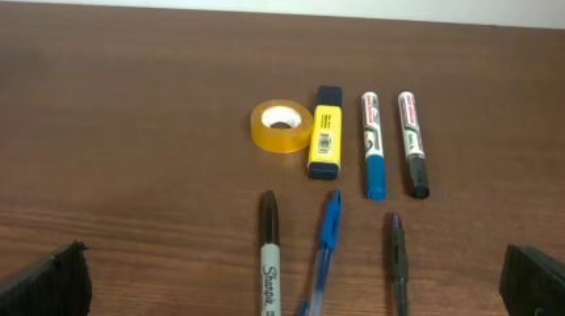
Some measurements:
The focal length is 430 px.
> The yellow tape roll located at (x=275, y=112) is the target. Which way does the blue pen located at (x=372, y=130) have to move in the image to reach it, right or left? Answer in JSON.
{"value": "left"}
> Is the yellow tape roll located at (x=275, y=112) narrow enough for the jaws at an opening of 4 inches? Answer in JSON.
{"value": true}
